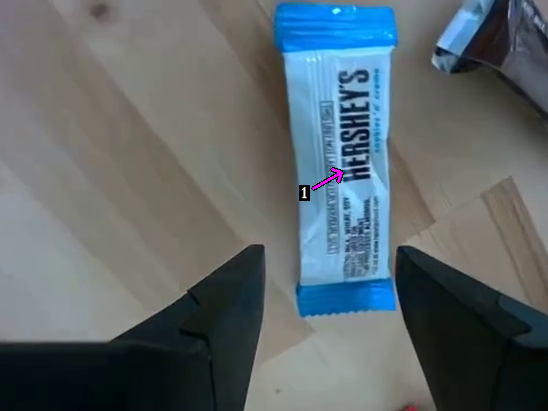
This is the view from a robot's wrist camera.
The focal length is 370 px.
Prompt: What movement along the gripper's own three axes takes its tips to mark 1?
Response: Travel 0.001 meters to the left, 0.028 meters up and 0.005 meters forward.

